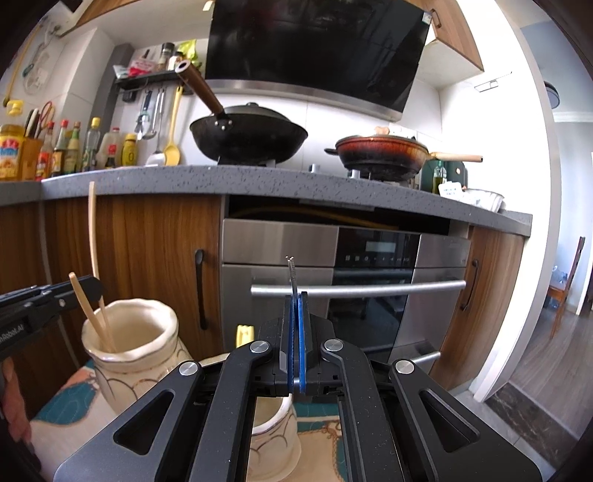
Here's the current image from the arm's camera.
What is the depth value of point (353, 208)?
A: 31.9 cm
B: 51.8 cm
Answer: B
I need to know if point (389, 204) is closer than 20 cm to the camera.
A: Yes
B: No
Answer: B
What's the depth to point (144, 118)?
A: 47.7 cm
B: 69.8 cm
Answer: B
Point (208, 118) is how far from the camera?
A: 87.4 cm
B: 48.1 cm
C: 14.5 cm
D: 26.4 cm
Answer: B
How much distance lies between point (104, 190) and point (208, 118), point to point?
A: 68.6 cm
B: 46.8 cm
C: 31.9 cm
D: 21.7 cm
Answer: C
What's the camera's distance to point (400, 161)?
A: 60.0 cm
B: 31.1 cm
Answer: A
